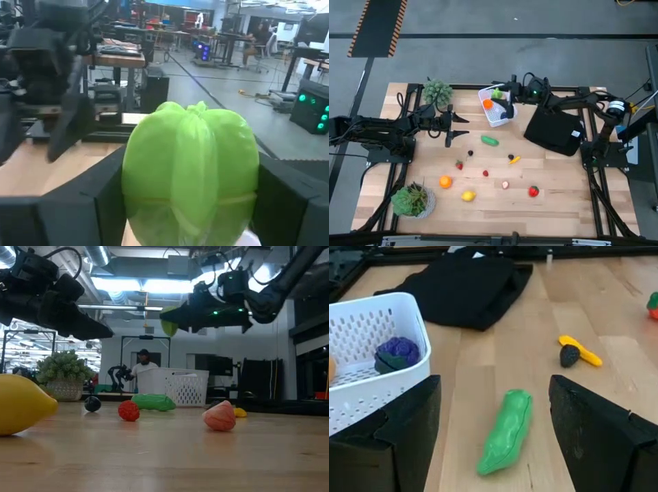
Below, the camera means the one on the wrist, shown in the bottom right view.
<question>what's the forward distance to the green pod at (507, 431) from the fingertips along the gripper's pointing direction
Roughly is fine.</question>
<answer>Around 10 centimeters forward.</answer>
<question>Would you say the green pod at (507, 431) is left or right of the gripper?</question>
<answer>The green pod at (507, 431)? right.</answer>
